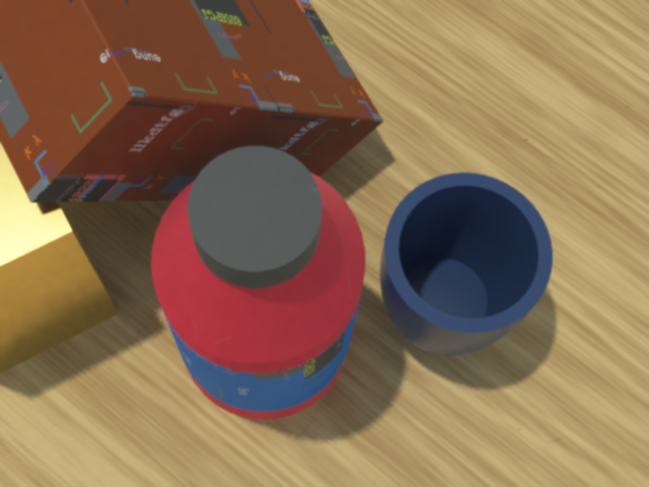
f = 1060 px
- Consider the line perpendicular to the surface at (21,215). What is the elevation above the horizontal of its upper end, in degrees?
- 90°
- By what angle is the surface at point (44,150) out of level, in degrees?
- 41°
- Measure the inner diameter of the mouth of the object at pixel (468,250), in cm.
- 4 cm
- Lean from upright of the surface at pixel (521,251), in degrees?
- 2°
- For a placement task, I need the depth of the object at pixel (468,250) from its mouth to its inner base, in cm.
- 5 cm
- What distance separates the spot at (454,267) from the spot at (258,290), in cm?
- 12 cm
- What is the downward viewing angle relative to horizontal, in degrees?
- 71°
